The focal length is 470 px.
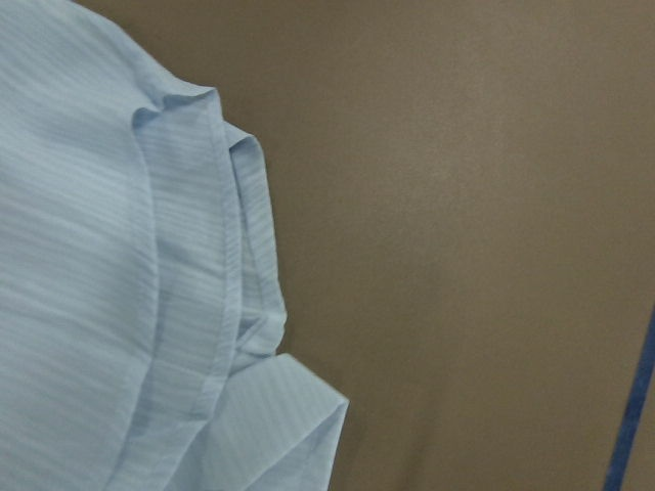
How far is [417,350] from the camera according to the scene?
0.820 feet

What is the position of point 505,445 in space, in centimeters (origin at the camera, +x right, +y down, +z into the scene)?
(9.2, 10.5, 24.7)

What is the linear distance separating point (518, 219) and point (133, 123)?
21.8 centimetres

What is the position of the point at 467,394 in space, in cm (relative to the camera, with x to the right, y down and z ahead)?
(7.3, 7.9, 24.9)

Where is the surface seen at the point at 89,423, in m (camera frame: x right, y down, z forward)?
(-0.112, 0.084, 0.221)

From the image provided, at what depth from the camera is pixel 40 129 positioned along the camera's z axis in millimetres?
245

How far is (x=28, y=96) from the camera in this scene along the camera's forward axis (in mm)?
246

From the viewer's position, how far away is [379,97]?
0.896 ft

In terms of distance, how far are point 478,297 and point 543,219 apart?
2.41 inches

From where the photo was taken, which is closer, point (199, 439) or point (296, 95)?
point (199, 439)

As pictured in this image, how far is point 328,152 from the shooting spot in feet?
0.86

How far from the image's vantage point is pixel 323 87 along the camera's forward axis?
27.0cm

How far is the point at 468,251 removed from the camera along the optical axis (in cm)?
26.2

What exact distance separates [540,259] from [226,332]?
6.96 inches

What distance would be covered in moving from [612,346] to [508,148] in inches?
4.93

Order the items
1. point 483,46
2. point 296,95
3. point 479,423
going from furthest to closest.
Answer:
1. point 483,46
2. point 296,95
3. point 479,423

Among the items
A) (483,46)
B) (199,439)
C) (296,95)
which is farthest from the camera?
(483,46)

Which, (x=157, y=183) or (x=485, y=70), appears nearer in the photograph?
(x=157, y=183)

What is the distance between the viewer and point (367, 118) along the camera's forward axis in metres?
0.27

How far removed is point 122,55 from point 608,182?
0.939 ft

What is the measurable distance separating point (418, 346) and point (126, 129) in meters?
0.19

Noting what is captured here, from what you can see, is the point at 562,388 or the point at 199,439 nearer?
the point at 199,439

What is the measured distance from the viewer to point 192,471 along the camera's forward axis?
0.22 meters
